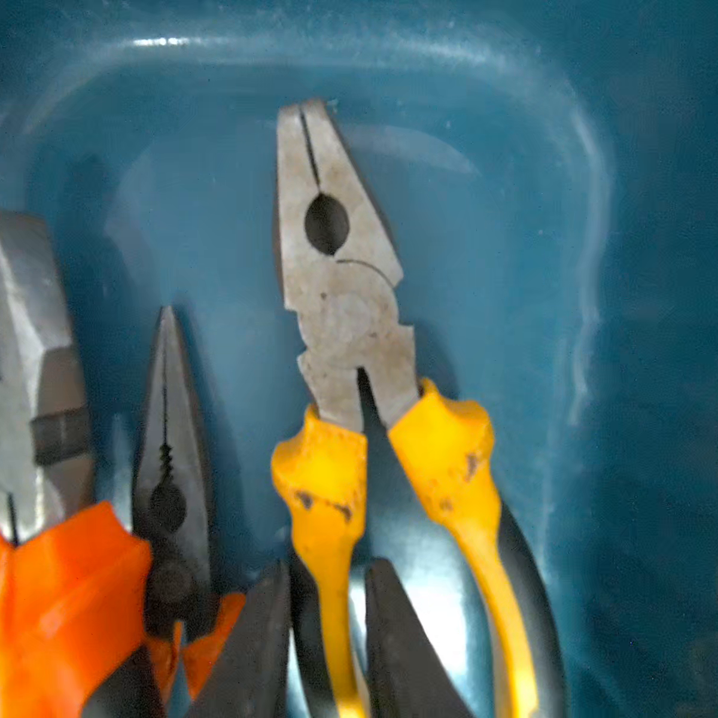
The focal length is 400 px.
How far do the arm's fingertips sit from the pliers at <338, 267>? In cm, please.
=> Roughly 6.8 centimeters.
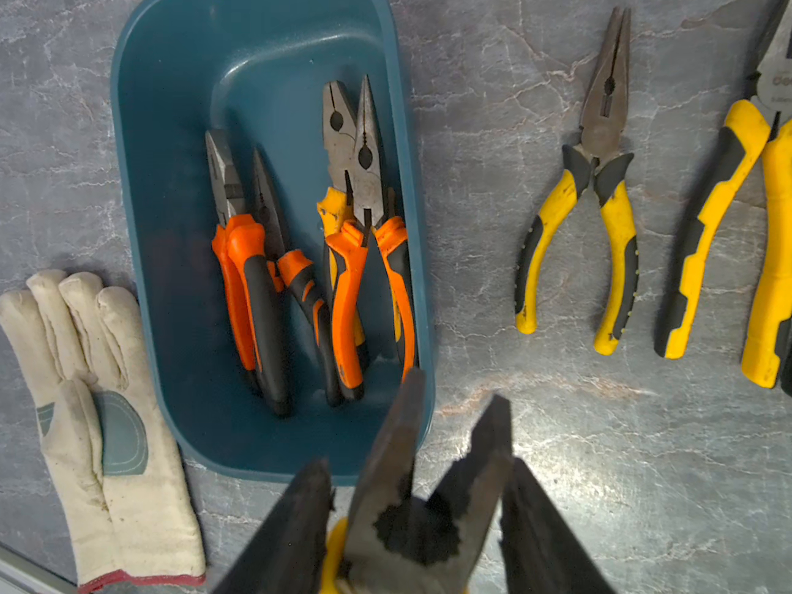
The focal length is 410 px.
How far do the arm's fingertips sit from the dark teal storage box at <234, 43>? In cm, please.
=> Roughly 25.4 centimeters.
